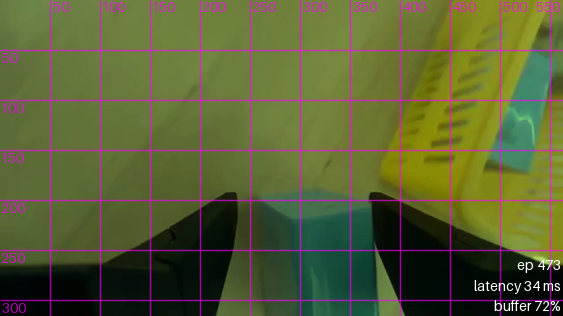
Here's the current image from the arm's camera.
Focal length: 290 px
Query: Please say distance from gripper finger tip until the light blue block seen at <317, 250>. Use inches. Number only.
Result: 1.2
